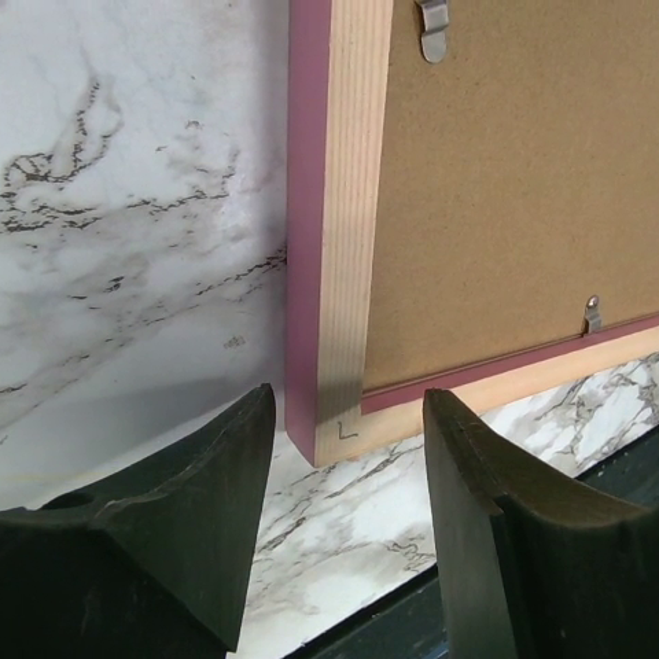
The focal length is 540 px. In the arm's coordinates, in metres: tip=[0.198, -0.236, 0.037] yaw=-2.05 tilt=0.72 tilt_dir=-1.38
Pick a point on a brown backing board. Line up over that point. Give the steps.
Brown backing board: at (611, 150)
Going straight down, the gripper lands at: (343, 395)
Gap right in the image ≈ 0.116 m
Gap up in the image ≈ 0.059 m
Image right, in the arm's axes = (cos(yaw), sin(yaw)) = (cos(-2.05), sin(-2.05)) = (-0.461, -0.887)
Image up, in the arm's axes = (-sin(yaw), cos(yaw)) = (0.887, -0.461)
Move = gap right × image right + gap up × image up = 0.116 × (-0.461, -0.887) + 0.059 × (0.887, -0.461) = (-0.001, -0.130) m
Target = tip + move = (0.198, -0.236) + (-0.001, -0.130) = (0.197, -0.366) m
Length of the move = √((-0.001)² + (-0.130)²) = 0.130 m
Lined up before the move (within 0.02 m)? 0.130 ≥ 0.02, so no
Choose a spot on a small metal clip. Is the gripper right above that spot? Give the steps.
Small metal clip: at (431, 51)
Going straight down, the gripper lands at: (343, 395)
Gap right in the image ≈ 0.032 m
Gap up in the image ≈ 0.088 m
Image right, in the arm's axes = (cos(yaw), sin(yaw)) = (cos(-2.05), sin(-2.05)) = (-0.461, -0.887)
Image up, in the arm's axes = (-sin(yaw), cos(yaw)) = (0.887, -0.461)
Move = gap right × image right + gap up × image up = 0.032 × (-0.461, -0.887) + 0.088 × (0.887, -0.461) = (0.063, -0.069) m
Target = tip + move = (0.198, -0.236) + (0.063, -0.069) = (0.261, -0.305) m
Length of the move = √(0.063² + (-0.069)²) = 0.093 m
Lined up (within 0.02 m)? 0.093 ≥ 0.02, so no
